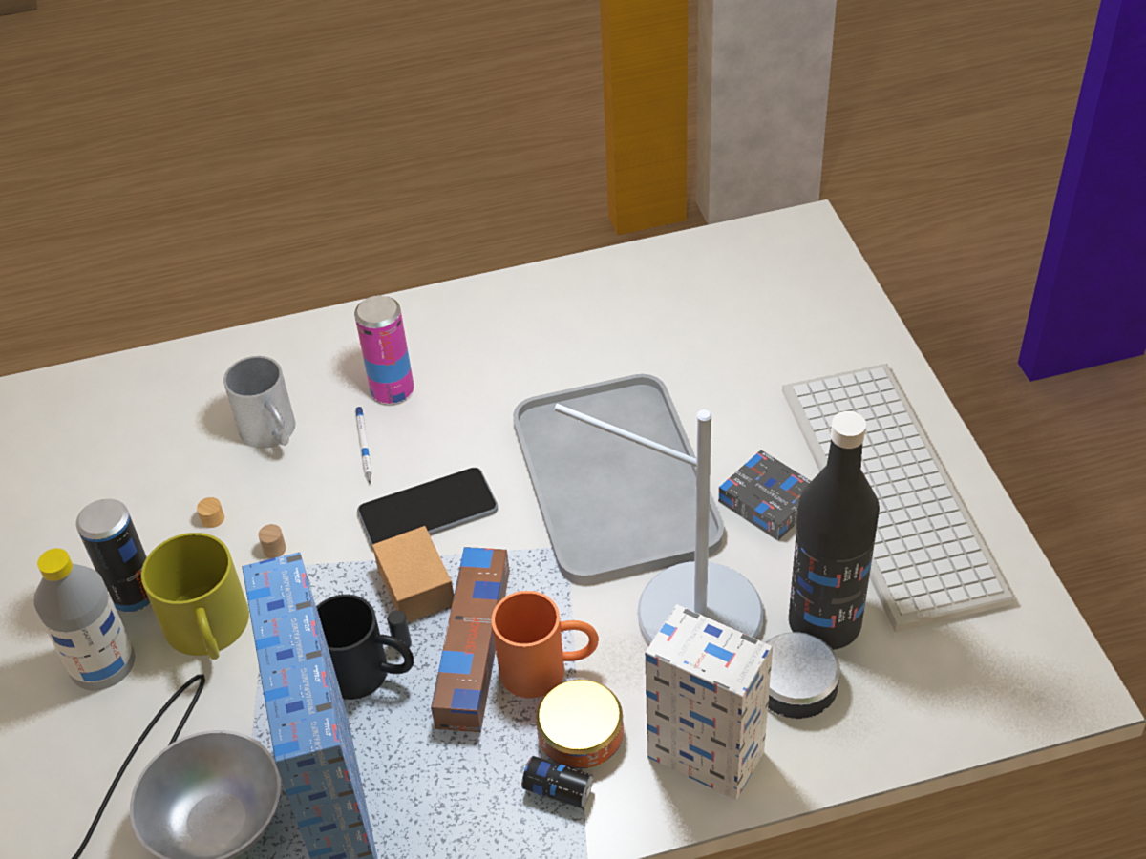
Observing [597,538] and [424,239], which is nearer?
[597,538]

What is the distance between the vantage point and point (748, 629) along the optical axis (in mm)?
1597

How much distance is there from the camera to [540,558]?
1.688 metres

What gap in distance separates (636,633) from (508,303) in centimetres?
53.0

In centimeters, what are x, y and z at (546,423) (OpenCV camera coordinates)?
(-3.1, -0.7, 181.9)

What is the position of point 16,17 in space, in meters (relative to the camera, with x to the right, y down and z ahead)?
(-1.312, -0.972, 3.672)

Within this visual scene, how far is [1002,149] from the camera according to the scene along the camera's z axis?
3.161m

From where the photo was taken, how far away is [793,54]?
2.794 m

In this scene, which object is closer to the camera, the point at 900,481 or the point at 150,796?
the point at 150,796

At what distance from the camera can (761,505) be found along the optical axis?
1690 millimetres

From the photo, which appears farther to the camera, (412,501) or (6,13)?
(6,13)

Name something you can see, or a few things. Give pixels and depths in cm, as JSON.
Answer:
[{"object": "mug", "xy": [260, 402], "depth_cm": 176.4}]

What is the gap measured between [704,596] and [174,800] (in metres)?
0.558

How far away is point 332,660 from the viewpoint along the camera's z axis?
1.529 metres

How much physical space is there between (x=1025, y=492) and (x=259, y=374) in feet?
4.394

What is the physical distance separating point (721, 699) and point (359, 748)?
38.9 cm

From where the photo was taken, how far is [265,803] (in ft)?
4.869

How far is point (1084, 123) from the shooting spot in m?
2.333
